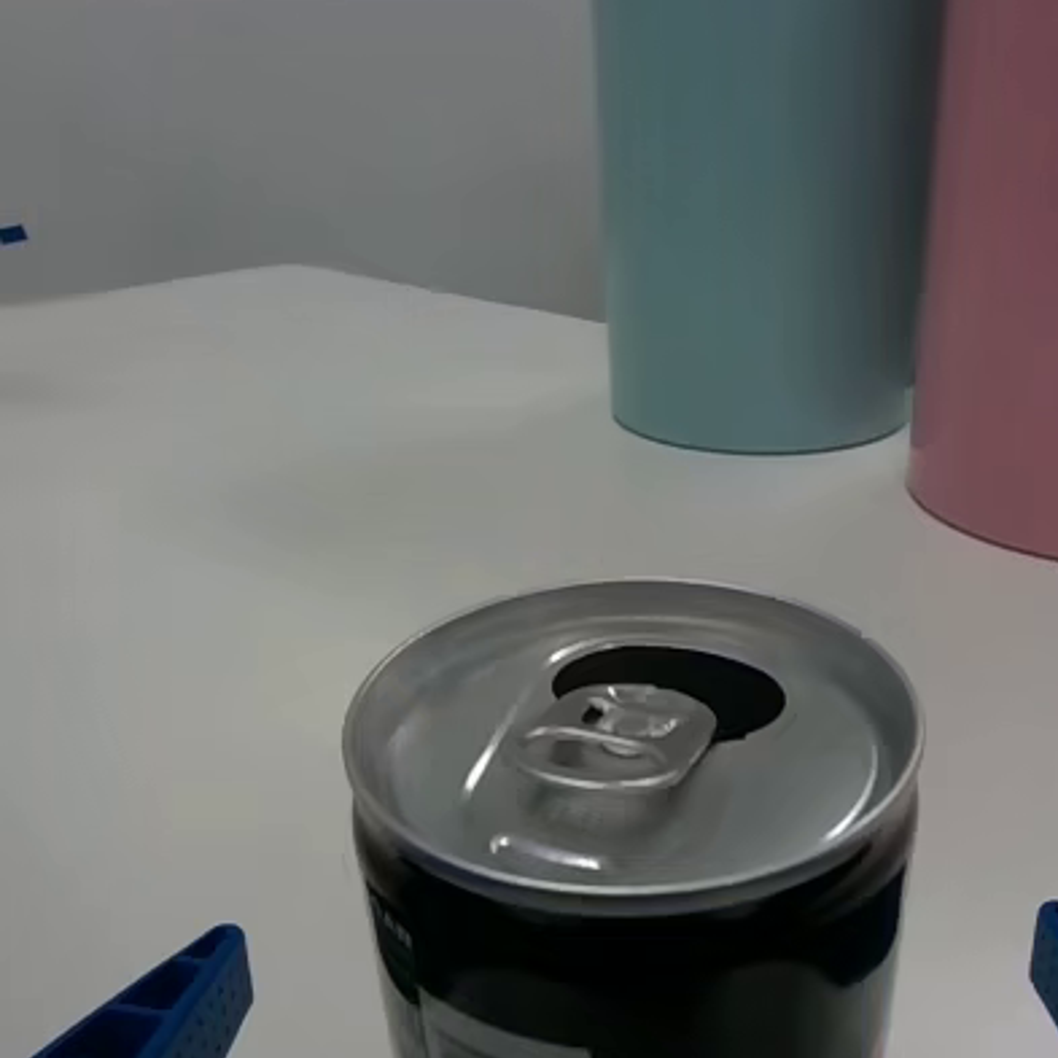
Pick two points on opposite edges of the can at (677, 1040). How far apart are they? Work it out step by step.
Physical size ≈ 4.7 cm
Edge pixels: (394, 1040), (881, 1040)
Size in pixels = 881 - 394 = 487 px
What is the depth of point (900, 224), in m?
0.44
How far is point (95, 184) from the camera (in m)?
1.32
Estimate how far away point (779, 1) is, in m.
0.39
